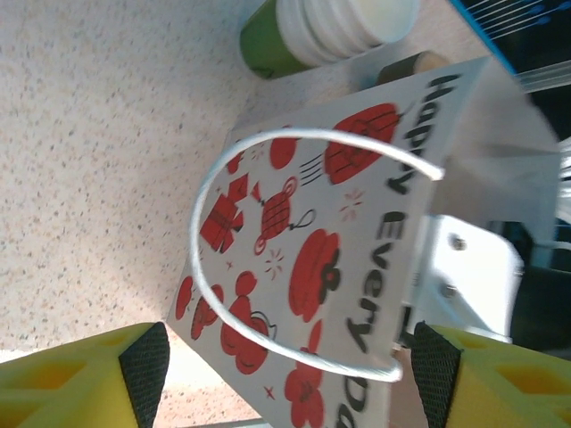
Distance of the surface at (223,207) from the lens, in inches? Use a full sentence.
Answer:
Relative to the camera, the surface at (223,207) sits at a depth of 13.0 inches.
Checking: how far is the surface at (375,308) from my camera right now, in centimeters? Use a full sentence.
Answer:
Looking through the camera, the surface at (375,308) is about 14.9 centimeters away.
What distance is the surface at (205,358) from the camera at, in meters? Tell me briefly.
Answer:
The surface at (205,358) sits 0.268 meters from the camera.
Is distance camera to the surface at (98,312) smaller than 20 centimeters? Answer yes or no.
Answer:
No
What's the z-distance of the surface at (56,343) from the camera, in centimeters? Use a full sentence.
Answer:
The surface at (56,343) has a depth from the camera of 28.6 centimeters.
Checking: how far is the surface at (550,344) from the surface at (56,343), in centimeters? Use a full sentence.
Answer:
The vector from the surface at (550,344) to the surface at (56,343) has a length of 34.1 centimeters.
